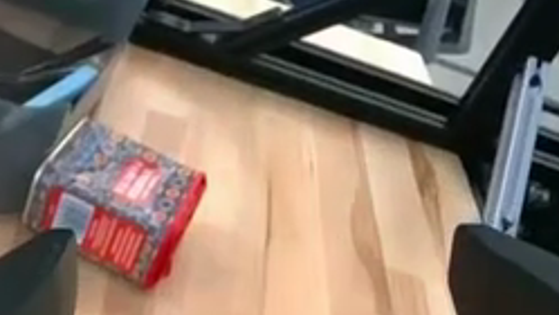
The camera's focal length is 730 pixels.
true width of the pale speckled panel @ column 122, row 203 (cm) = 8.2
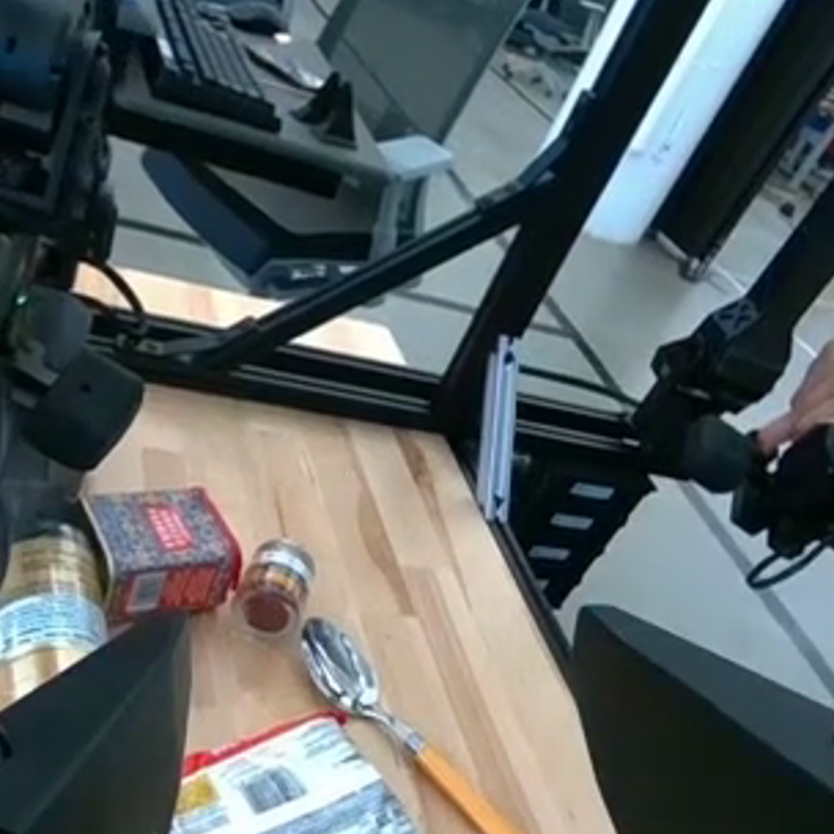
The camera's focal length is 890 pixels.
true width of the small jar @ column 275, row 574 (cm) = 4.2
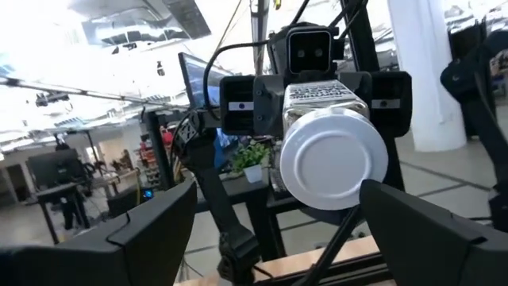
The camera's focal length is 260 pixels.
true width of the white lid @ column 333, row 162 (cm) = 4.3
